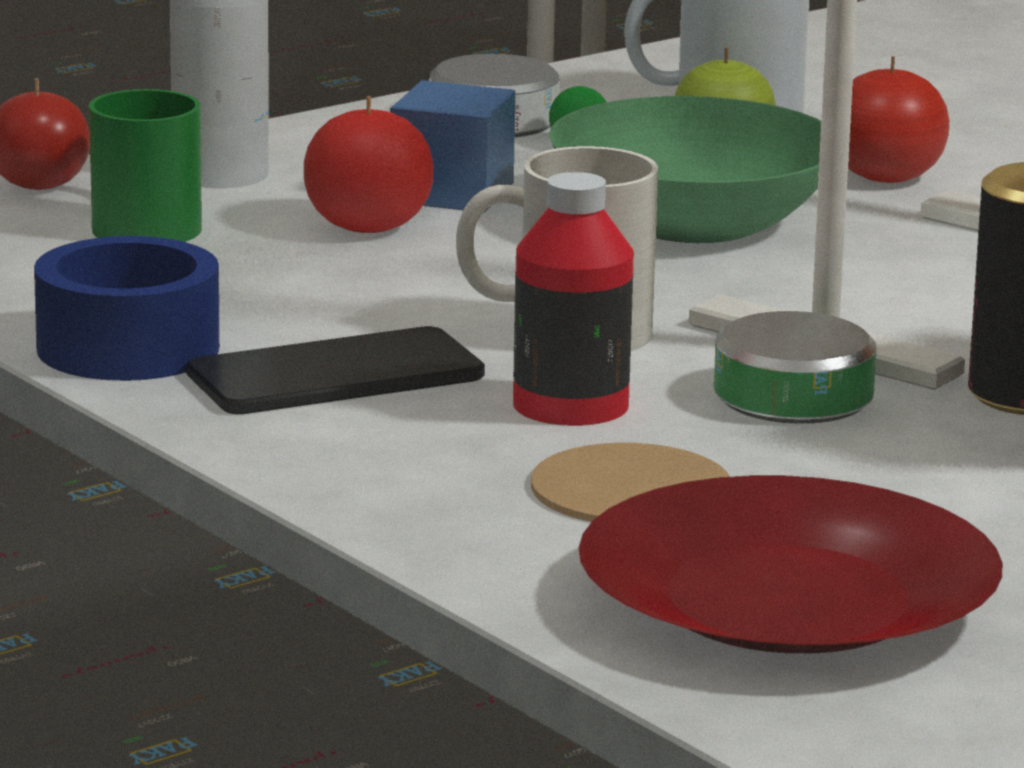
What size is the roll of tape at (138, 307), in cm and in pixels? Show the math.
Real size ≈ 9.8 cm
Endpoints: (35, 310), (218, 306)
Size in the image = √((218 - 35)² + (310 - 306)²) = 183 px
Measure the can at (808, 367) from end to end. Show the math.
Real size ≈ 8.4 cm
Endpoints: (714, 363), (874, 370)
Size in the image = √((874 - 714)² + (370 - 363)²) = 160 px
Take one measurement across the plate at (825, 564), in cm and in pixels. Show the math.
Real size ≈ 19.5 cm
Endpoints: (581, 564), (1002, 564)
Size in the image = 1002 - 581 = 421 px
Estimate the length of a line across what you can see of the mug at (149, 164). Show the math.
Real size ≈ 6.4 cm
Endpoints: (90, 166), (200, 164)
Size in the image = √((200 - 90)² + (166 - 164)²) = 110 px
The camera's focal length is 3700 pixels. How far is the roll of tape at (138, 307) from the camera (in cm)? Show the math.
Depth = focal length · real size / size in the image = 3700 · 9.8 / 183 = 198.1 cm
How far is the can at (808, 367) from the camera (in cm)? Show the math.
Depth = focal length · real size / size in the image = 3700 · 8.4 / 160 = 194.2 cm
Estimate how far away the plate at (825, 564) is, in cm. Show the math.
Depth = focal length · real size / size in the image = 3700 · 19.5 / 421 = 171.4 cm
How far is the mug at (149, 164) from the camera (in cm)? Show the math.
Depth = focal length · real size / size in the image = 3700 · 6.4 / 110 = 215.3 cm
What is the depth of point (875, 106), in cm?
228.5
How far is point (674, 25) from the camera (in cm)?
516.6
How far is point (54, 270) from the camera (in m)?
1.99
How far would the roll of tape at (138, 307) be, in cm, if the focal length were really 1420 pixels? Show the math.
Depth = focal length · real size / size in the image = 1420 · 9.8 / 183 = 76.0 cm
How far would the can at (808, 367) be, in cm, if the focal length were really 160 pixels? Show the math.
Depth = focal length · real size / size in the image = 160 · 8.4 / 160 = 8.4 cm
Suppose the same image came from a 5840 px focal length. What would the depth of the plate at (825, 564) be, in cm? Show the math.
Depth = focal length · real size / size in the image = 5840 · 19.5 / 421 = 270.5 cm
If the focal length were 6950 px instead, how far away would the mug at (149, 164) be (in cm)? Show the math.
Depth = focal length · real size / size in the image = 6950 · 6.4 / 110 = 404.4 cm
